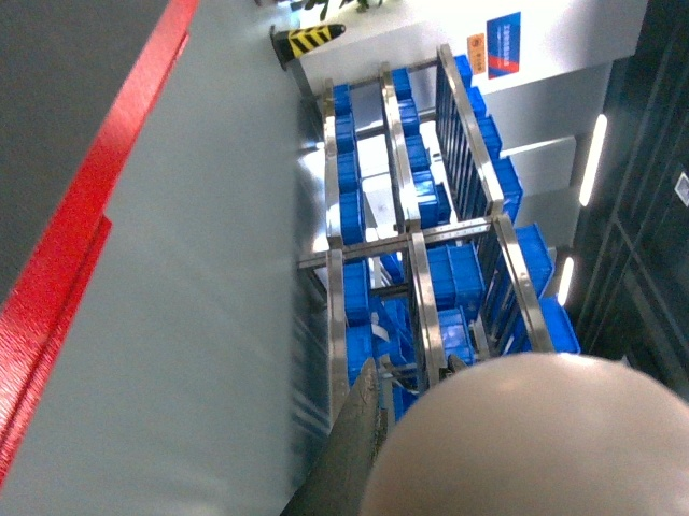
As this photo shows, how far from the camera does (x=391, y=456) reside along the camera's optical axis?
81mm

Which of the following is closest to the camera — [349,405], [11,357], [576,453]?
[576,453]

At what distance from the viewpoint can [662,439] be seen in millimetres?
66

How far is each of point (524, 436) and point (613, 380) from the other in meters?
0.020

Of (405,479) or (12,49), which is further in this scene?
(12,49)

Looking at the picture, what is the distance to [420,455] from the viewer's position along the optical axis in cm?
7.6

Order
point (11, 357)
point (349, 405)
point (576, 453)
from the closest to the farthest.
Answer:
point (576, 453), point (349, 405), point (11, 357)

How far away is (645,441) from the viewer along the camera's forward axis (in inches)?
2.58

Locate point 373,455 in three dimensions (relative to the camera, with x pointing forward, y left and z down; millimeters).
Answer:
(87, -4, 37)

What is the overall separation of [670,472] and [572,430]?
0.013 meters

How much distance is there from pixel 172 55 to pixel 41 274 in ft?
0.897

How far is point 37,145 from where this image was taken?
24.5 cm

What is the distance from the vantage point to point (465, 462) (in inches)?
2.81

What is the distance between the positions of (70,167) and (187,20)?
275mm

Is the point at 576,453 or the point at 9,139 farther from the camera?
the point at 9,139

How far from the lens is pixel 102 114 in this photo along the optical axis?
0.973 feet

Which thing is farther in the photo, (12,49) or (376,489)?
(12,49)

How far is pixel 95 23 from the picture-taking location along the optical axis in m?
0.310

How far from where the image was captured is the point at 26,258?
8.65 inches

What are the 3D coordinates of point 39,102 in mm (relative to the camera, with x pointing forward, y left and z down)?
(252, 184, -98)

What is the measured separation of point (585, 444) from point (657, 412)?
0.046 feet

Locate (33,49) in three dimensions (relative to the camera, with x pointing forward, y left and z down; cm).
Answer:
(25.7, 19.1, -13.1)
